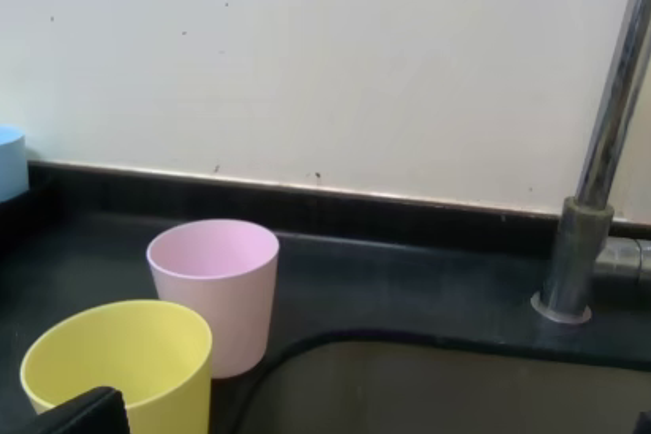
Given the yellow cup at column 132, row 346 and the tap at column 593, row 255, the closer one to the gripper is the yellow cup.
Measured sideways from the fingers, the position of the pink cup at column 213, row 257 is 0.11m to the left.
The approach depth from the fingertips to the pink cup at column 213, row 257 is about 0.22m.
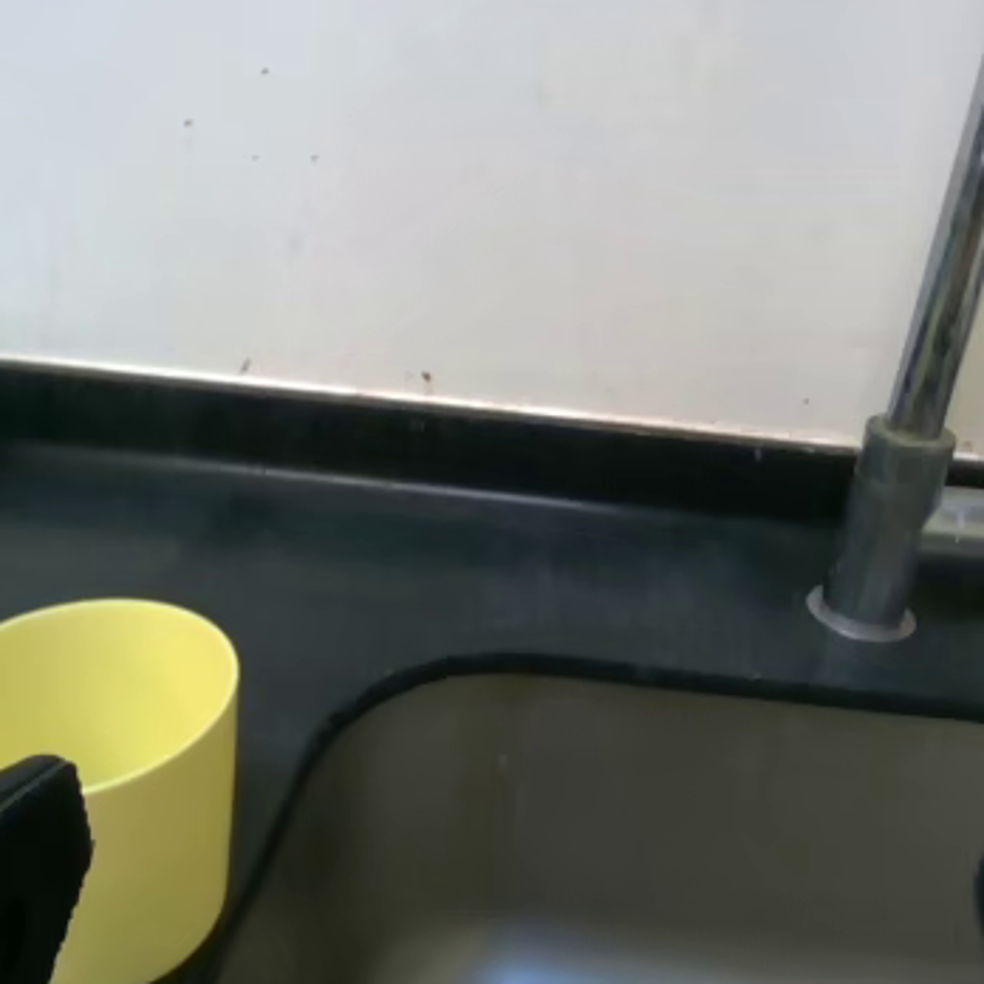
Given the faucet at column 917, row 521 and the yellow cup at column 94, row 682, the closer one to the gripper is the yellow cup.
